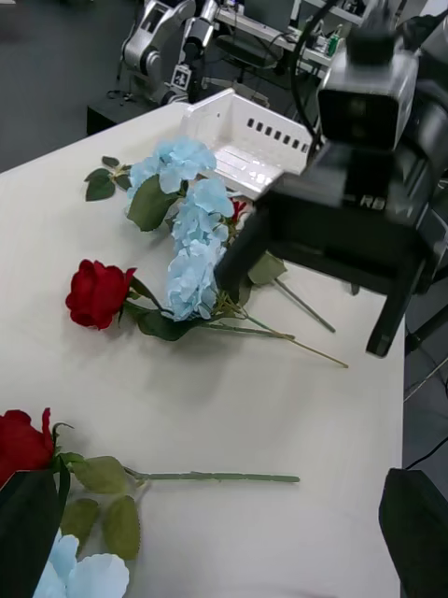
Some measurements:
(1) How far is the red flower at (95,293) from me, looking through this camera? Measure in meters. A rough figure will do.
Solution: approx. 0.41 meters
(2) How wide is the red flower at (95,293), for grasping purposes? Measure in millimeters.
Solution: approx. 67 millimeters
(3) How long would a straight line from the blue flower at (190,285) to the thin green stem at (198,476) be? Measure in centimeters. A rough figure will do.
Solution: approx. 20 centimeters
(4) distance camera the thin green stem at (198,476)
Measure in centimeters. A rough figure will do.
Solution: approx. 37 centimeters
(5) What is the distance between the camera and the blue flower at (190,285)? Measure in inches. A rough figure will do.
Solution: approx. 17 inches
